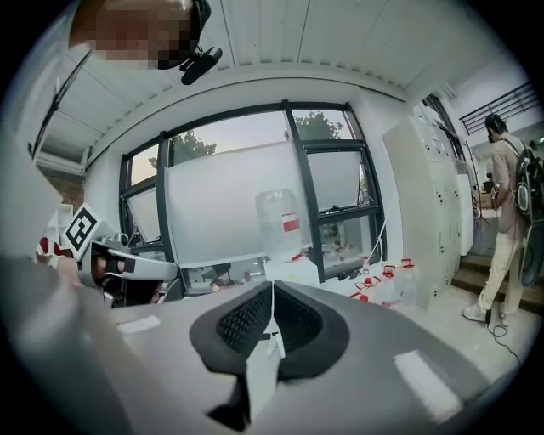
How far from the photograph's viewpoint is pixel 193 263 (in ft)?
4.299

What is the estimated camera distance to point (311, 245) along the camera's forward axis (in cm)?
131.8

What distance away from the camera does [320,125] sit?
1431 millimetres

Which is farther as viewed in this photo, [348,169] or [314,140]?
[348,169]

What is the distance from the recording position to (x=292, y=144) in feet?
4.394

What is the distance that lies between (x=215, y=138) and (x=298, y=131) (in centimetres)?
102.4

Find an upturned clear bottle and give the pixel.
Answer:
(280,223)

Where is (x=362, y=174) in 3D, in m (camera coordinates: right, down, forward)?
(1.206, -0.573, 1.478)

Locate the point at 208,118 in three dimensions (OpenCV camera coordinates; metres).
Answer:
(-0.829, -1.286, 1.335)

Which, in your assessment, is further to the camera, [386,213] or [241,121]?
[241,121]

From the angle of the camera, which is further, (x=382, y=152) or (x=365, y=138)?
(x=365, y=138)

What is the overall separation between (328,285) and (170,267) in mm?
1383

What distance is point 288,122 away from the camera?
4.285 feet

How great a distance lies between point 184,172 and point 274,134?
116.4 cm

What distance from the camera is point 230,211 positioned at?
52.16 inches

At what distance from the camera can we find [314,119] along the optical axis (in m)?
1.427

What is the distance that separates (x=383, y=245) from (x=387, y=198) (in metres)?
0.594

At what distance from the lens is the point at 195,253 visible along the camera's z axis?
1315 mm
